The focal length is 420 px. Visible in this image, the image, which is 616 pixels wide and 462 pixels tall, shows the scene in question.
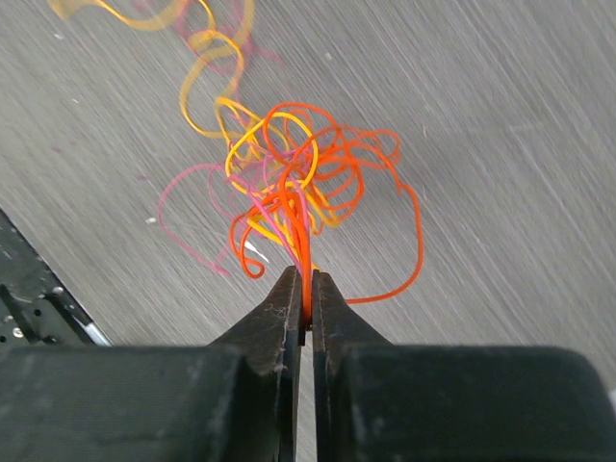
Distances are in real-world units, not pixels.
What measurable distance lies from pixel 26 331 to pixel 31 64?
0.721 feet

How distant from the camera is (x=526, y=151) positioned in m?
0.33

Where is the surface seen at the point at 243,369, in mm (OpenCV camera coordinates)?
(-6, 14, 41)

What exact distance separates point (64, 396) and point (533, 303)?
0.38 meters

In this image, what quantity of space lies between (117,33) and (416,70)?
236 mm

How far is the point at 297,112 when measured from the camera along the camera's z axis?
33.2 cm

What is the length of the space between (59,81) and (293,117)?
0.620ft

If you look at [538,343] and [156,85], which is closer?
[156,85]

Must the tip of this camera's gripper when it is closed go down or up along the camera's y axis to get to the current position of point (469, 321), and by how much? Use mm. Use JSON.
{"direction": "down", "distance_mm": 61}

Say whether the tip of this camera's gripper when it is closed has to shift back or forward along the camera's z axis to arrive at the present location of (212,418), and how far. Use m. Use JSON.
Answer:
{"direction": "back", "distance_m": 0.116}

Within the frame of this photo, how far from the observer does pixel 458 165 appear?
0.33 meters

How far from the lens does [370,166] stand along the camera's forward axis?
336mm

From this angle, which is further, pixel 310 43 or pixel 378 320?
pixel 378 320

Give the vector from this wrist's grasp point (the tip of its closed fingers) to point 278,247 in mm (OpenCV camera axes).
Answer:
(-24, -3, 199)

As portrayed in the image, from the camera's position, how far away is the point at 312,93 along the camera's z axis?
330 millimetres

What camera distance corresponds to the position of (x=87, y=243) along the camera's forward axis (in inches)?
13.83

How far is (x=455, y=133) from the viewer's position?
33.1cm

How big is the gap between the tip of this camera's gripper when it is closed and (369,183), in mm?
203

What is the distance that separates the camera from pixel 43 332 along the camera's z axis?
0.35 meters

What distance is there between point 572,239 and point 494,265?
0.07 meters

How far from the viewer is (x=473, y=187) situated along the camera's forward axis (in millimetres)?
337

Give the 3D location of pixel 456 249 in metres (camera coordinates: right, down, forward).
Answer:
(0.124, 0.016, 0.344)

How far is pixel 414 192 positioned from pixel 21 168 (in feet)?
1.06

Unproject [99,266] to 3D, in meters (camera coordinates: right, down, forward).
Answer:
(-0.176, 0.030, 0.354)
